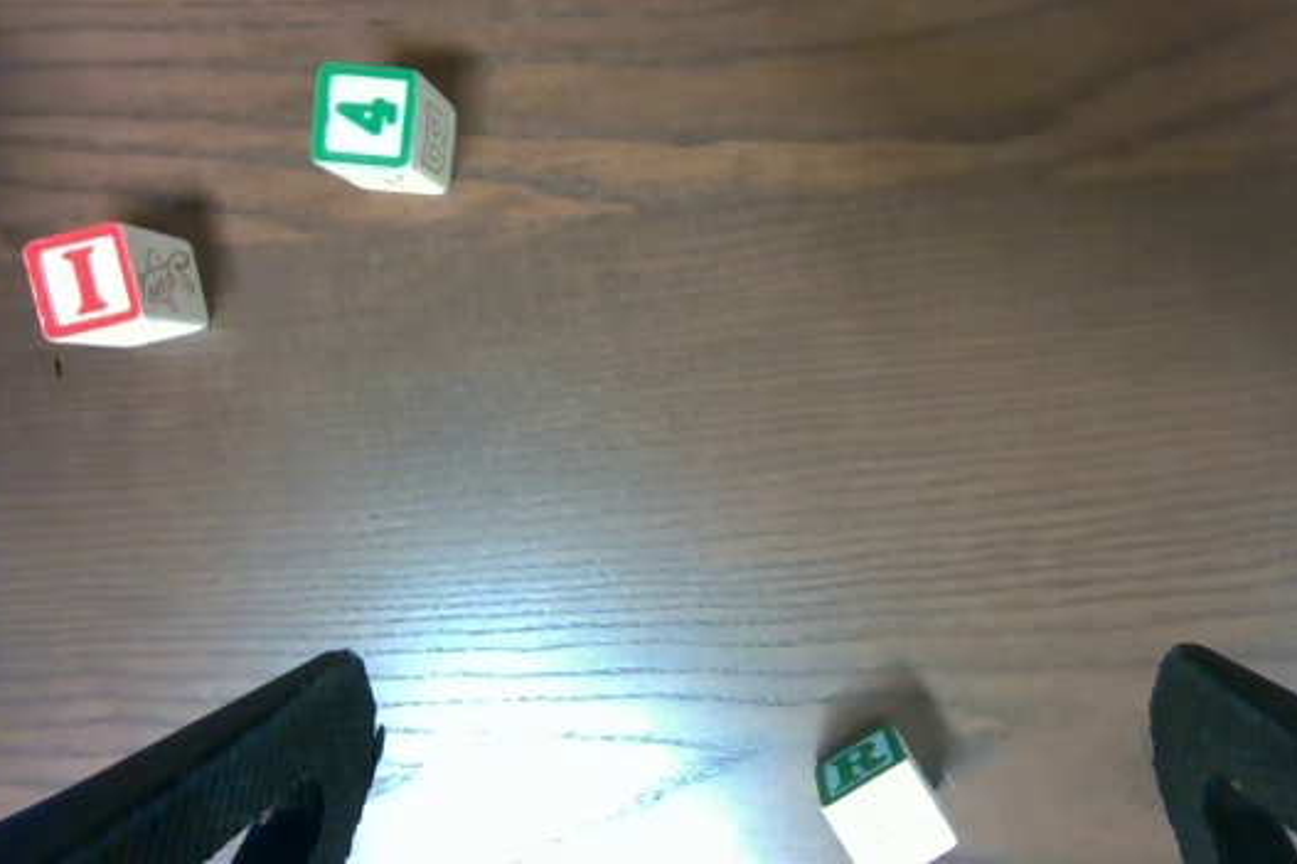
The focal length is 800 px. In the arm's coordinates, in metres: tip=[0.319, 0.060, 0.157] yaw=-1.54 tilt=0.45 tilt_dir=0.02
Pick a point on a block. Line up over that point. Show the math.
Block: at (114, 274)
Going straight down, the gripper lands at: (751, 533)
Gap right in the picture ≈ -0.187 m
Gap up in the picture ≈ 0.080 m
Picture right, in the arm's axes = (cos(yaw), sin(yaw)) = (cos(-1.54), sin(-1.54)) = (0.031, -1.000)
Picture up, in the arm's axes = (-sin(yaw), cos(yaw)) = (1.000, 0.031)
Move = gap right * picture right + gap up * picture up = -0.187 * (0.031, -1.000) + 0.080 * (1.000, 0.031) = (0.074, 0.189) m
Goal = tip + move = (0.319, 0.060) + (0.074, 0.189) = (0.393, 0.249) m
Length of the move = sqrt(0.074^2 + 0.189^2) = 0.203 m
Lined up already (within 0.02 m)? 0.203 >= 0.02, so no
